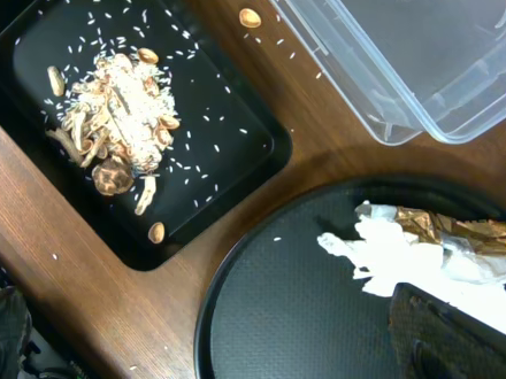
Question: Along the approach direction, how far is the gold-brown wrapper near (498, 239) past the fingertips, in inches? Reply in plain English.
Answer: I'd say 7.8 inches.

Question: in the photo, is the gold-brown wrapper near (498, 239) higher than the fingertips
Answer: Yes.

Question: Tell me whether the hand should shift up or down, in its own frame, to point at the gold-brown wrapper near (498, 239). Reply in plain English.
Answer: You'd move down.

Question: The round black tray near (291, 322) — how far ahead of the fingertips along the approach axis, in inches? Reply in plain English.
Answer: Something like 8.0 inches.

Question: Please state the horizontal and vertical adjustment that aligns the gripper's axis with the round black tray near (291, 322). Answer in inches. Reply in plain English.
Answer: You'd move 3.3 inches to the right and 9.1 inches down.

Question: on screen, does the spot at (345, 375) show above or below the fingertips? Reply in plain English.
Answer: In the shot, the spot at (345, 375) is below the fingertips.

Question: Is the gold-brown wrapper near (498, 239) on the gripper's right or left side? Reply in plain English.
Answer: Right, as far as I can tell.

